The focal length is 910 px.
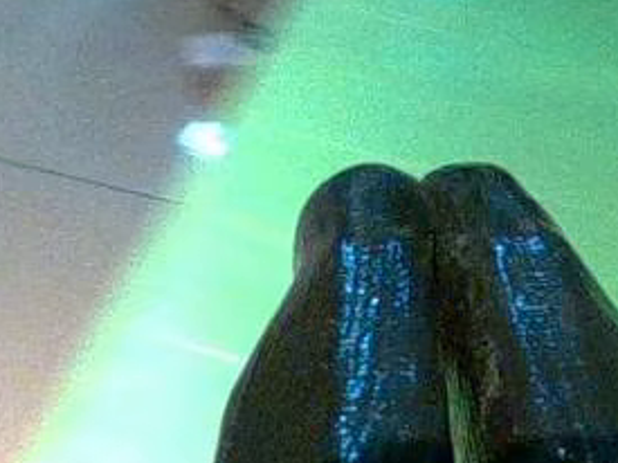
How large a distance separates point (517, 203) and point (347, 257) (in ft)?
0.080

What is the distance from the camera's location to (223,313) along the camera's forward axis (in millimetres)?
332

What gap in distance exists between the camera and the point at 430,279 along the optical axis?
7.5 cm

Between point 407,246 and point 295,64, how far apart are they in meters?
0.359

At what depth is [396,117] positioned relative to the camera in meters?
0.403

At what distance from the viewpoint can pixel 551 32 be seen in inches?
17.78

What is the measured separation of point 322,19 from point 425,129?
0.088 m

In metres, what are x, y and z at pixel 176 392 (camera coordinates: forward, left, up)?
(0.312, 0.044, -0.053)

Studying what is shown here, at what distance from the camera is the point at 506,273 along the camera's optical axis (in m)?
0.072

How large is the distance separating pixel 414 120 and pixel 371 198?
332mm

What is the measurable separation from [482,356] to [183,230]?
290mm

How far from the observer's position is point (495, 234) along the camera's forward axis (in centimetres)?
7.5

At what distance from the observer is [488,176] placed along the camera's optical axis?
0.310ft

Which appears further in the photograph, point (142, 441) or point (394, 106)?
point (394, 106)

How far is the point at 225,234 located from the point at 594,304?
0.943 feet

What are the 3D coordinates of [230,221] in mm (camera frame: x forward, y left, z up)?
(359, 30, 4)

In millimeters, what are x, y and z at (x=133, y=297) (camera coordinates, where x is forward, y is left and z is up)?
(334, 62, -23)

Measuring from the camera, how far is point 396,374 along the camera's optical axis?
0.219ft

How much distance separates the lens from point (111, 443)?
0.299 meters
